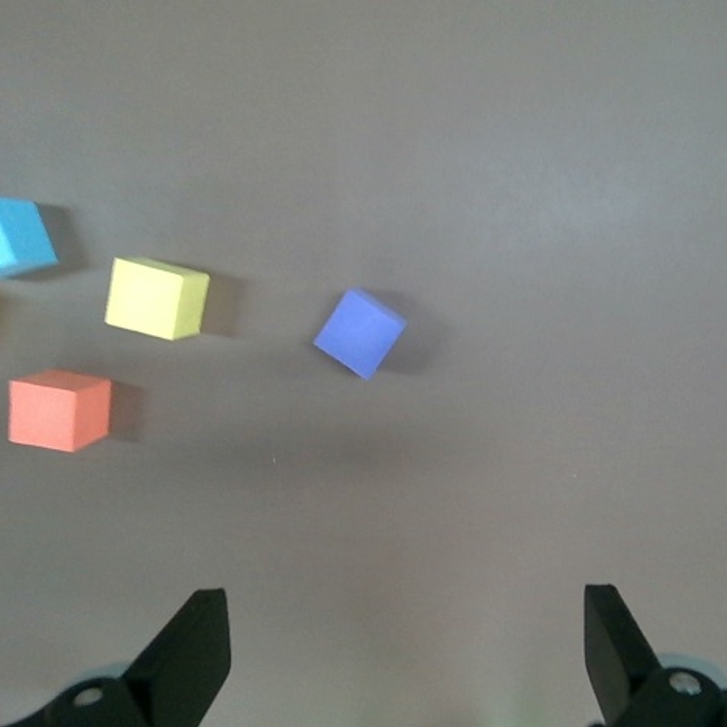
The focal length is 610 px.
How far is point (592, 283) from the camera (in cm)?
58.8
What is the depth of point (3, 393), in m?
0.619
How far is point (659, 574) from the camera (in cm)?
64.5
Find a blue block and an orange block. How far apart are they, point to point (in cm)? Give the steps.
Blue block: pixel (361, 331), depth ≈ 54.5 cm
Orange block: pixel (60, 409), depth ≈ 55.6 cm
Difference in the image plane ≈ 29.1 cm
Depth difference = 55.6 − 54.5 = 1.1 cm
Total distance = √(difference in the image plane² + depth difference²) = √(29.1² + 1.1²) = 29.1 cm
